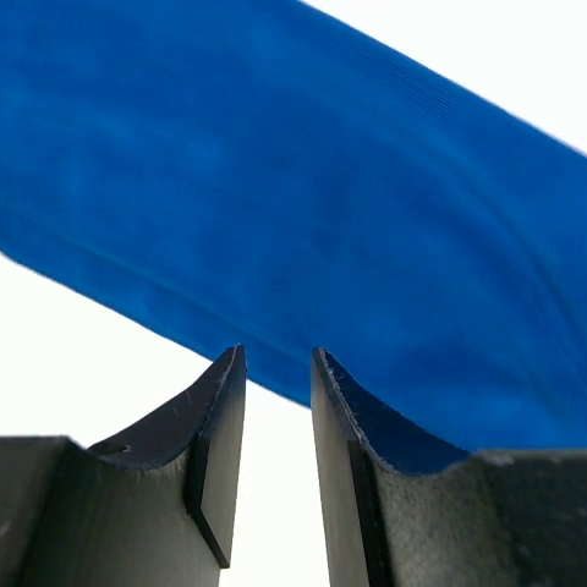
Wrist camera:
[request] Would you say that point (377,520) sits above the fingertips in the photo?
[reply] No.
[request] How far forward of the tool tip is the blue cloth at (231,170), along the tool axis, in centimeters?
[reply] 9.5 centimeters forward.
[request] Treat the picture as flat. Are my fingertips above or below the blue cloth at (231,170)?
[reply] In the picture, the fingertips are below the blue cloth at (231,170).
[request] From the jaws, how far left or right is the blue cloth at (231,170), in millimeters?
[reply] Estimate: 20 millimeters left.
